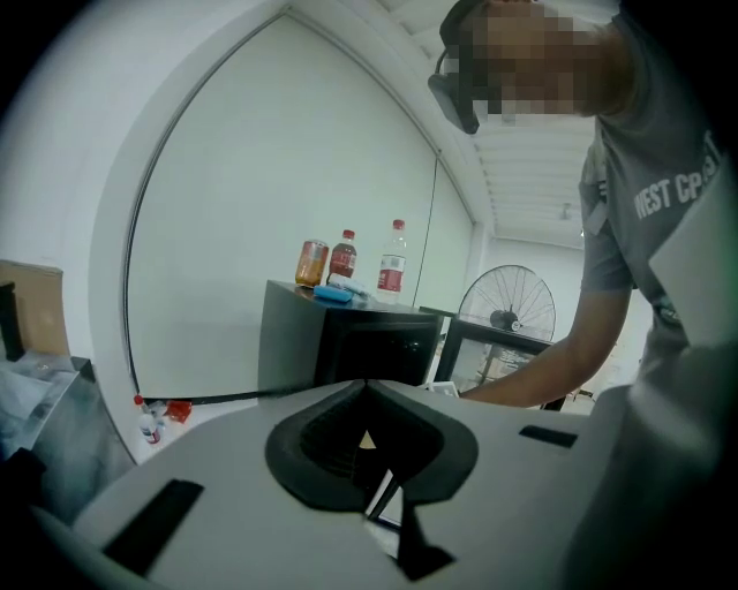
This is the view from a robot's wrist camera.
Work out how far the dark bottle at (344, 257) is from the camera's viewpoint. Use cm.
39.6 centimetres
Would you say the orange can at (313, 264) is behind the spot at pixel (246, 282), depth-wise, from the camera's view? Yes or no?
no
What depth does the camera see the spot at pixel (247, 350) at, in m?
0.626 metres
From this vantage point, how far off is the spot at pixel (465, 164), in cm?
146.1 centimetres
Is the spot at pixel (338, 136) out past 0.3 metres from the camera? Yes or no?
yes
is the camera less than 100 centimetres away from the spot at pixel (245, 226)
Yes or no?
yes
